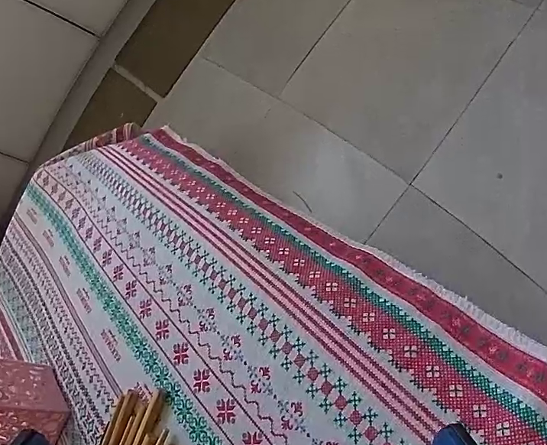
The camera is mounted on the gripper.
[INFO] deeper of the patterned cloth seen at (328,410) and the grey tiled floor seen at (404,50): the grey tiled floor
[INFO] deeper of the spot at pixel (499,119) and the spot at pixel (405,289): the spot at pixel (499,119)
[INFO] deeper of the spot at pixel (270,419) and the spot at pixel (179,274): the spot at pixel (179,274)
[INFO] deeper of the spot at pixel (340,291) and the spot at pixel (93,412): the spot at pixel (93,412)
[INFO] the patterned cloth seen at (328,410) → the grey tiled floor seen at (404,50) length: 522 millimetres
